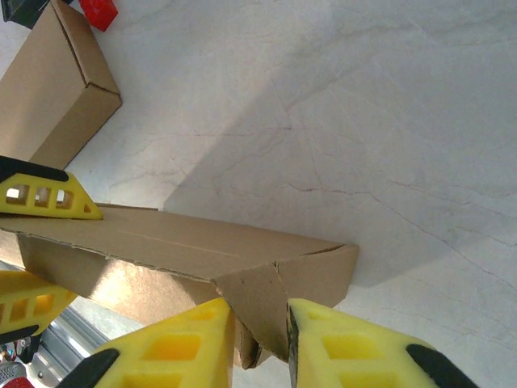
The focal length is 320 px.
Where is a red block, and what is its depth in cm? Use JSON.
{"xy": [101, 18], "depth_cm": 37.4}
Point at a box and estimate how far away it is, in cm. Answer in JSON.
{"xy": [60, 93], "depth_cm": 35.7}
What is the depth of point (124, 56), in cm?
37.0
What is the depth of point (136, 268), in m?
0.106
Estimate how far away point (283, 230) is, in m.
0.264
